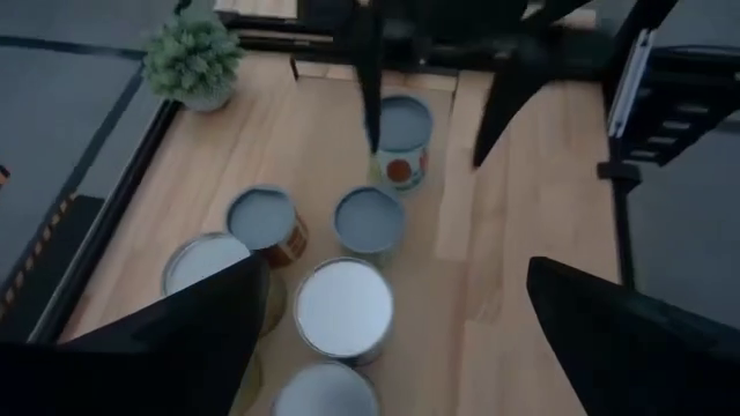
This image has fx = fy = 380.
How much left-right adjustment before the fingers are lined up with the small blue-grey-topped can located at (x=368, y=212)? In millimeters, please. It's 15 millimeters left.
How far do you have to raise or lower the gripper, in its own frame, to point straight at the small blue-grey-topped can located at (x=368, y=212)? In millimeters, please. Go 59 millimeters down.
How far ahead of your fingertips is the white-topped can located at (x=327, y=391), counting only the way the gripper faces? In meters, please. About 0.086 meters, forward only.
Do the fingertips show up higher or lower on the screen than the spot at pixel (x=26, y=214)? The fingertips are lower in the photo.
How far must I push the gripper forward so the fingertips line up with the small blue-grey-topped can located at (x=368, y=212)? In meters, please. Looks like 0.217 meters.
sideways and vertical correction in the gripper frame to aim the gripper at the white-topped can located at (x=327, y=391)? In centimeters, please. The gripper should go 3.9 centimeters left and 13.1 centimeters down.
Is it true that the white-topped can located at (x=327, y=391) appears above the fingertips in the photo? No.
